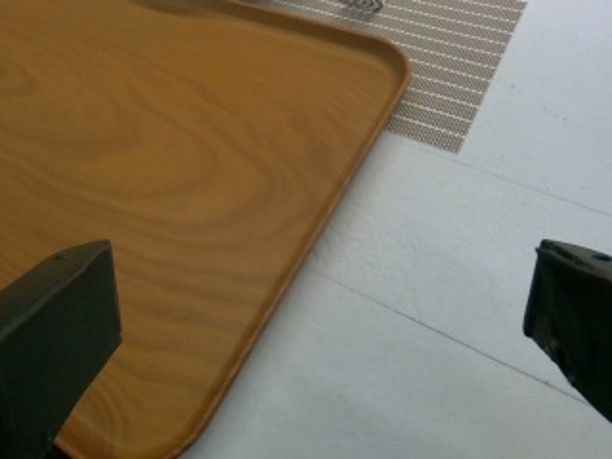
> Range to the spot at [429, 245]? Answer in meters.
approximately 0.200 meters
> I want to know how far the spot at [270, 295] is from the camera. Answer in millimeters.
approximately 185 millimeters
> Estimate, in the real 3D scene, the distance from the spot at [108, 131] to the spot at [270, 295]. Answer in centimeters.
approximately 14.6 centimeters
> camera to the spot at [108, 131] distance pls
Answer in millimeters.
approximately 241 millimeters
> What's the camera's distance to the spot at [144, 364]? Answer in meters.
approximately 0.171 meters
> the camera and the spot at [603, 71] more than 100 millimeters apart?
yes
